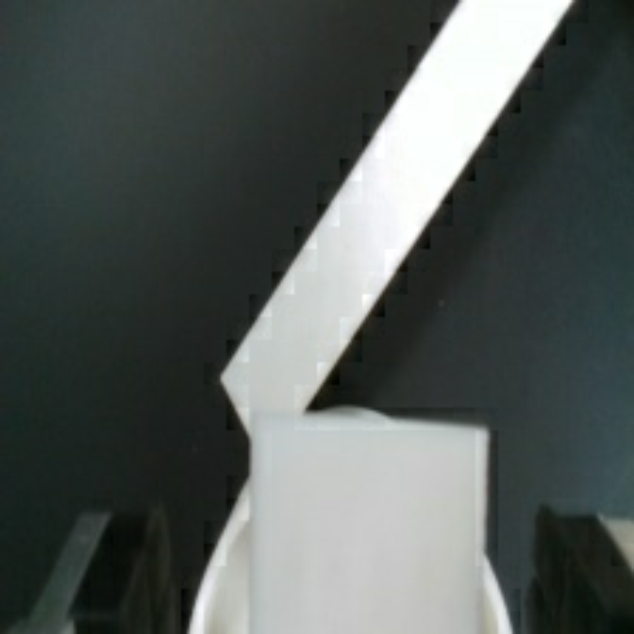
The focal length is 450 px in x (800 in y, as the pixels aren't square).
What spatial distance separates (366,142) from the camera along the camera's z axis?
0.15m

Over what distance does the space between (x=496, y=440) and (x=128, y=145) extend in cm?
14.2

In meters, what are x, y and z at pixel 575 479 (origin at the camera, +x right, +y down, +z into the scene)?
(0.089, 0.033, 0.158)

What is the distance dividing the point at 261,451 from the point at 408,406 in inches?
3.73

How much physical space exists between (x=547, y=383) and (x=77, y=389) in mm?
167

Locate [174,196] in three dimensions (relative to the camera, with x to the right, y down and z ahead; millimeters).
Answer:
(-52, -23, 158)

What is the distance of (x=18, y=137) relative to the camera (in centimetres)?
16.0

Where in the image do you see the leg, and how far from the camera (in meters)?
(363, 510), 0.073 meters

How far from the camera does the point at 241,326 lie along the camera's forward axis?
15.9 cm

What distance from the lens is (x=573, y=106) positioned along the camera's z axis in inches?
6.03

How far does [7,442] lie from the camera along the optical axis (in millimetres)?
164

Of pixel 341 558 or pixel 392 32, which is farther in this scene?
pixel 392 32

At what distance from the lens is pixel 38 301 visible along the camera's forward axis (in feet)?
0.53

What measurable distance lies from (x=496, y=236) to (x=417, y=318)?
1.24 inches

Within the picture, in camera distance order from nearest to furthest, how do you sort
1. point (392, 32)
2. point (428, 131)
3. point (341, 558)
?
1. point (341, 558)
2. point (428, 131)
3. point (392, 32)

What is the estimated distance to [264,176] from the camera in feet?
0.52

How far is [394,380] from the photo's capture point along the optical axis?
0.16 metres

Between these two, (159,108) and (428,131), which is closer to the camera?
(428,131)
